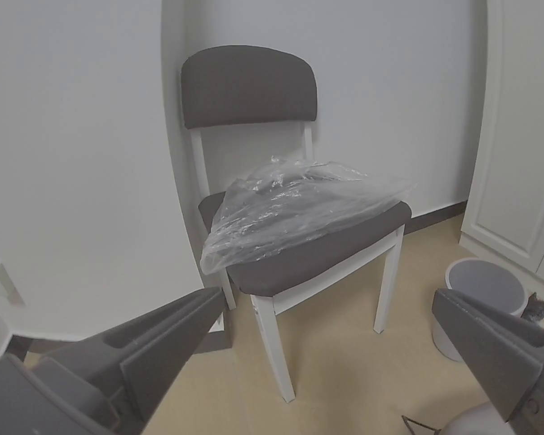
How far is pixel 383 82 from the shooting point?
0.687 metres

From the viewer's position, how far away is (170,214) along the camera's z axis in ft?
1.573

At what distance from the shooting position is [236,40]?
565 millimetres

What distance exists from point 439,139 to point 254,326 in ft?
3.599

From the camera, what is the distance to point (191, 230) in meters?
0.537

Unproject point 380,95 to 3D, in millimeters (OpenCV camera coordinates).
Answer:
(388, -445, 711)

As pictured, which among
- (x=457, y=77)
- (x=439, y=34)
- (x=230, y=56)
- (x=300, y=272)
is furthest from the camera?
(x=457, y=77)

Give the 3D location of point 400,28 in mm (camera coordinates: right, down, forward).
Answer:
(448, -700, 589)

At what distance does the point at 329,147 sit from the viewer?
77.3 centimetres

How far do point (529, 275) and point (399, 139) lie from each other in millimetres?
784

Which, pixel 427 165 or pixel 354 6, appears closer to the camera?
pixel 354 6

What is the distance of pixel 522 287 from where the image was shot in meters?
0.369

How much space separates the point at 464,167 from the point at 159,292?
56.97 inches

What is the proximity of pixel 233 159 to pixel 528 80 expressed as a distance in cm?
104.7

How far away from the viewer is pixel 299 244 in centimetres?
35.8

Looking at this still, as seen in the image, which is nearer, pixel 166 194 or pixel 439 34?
pixel 166 194

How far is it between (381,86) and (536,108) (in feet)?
1.890

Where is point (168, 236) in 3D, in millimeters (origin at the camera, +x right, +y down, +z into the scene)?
(-224, 44, 500)

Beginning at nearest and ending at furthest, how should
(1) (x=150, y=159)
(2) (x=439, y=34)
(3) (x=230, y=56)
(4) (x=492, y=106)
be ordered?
(1) (x=150, y=159), (3) (x=230, y=56), (4) (x=492, y=106), (2) (x=439, y=34)

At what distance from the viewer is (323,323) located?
722 millimetres

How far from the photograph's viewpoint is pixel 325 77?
65.5 cm

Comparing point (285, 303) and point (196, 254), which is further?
point (196, 254)

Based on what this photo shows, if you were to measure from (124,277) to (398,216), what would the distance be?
62.8 centimetres
